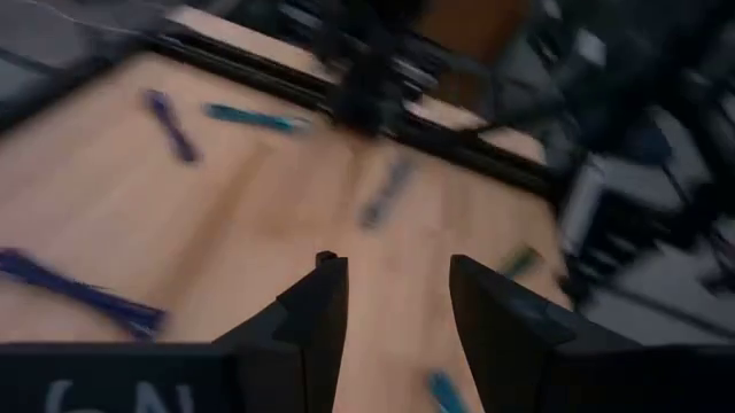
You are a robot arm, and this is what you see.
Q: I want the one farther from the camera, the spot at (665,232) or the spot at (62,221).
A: The spot at (665,232).
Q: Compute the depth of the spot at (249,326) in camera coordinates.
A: 6.4 cm.
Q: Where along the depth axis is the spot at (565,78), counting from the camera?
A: 176.4 cm.
